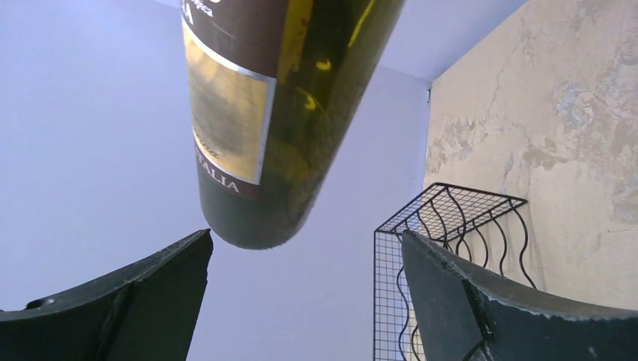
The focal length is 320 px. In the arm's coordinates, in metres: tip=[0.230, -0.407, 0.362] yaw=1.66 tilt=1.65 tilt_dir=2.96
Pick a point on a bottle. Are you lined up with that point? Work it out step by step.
Bottle: at (282, 54)
Going straight down, the gripper lands: right of the picture
Error right in the picture ≈ 0.077 m, after correcting for the viewing angle (in raw pixels, the point is left of the landing spot)
Error up in the picture ≈ -0.015 m
Picture right, in the arm's axes = (cos(yaw), sin(yaw)) = (cos(1.66), sin(1.66)) = (-0.089, 0.996)
Picture up, in the arm's axes = (-sin(yaw), cos(yaw)) = (-0.996, -0.089)
Move = error right × picture right + error up × picture up = 0.077 × (-0.089, 0.996) + (-0.015) × (-0.996, -0.089) = (0.008, 0.078) m
Goal = tip + move = (0.230, -0.407) + (0.008, 0.078) = (0.238, -0.329) m
Length of the move = √(0.008² + 0.078²) = 0.078 m
Lined up (within 0.02 m)? 0.078 ≥ 0.02, so no
